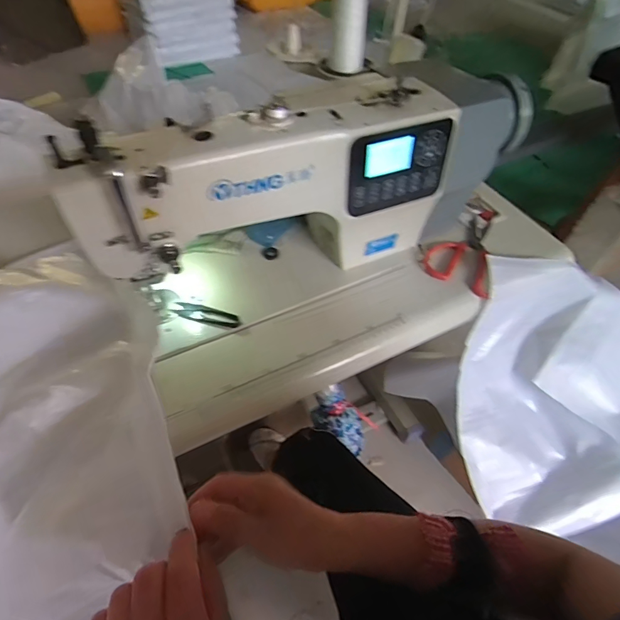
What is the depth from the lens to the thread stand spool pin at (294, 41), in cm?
87.4
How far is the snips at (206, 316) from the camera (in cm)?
55.6
